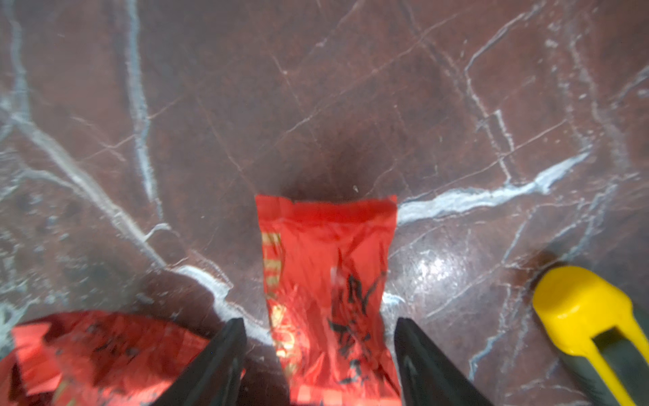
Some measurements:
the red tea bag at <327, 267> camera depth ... 90 mm
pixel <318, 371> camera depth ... 102 mm
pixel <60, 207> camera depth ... 122 mm
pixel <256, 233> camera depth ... 117 mm
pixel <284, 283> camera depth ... 95 mm
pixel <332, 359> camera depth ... 97 mm
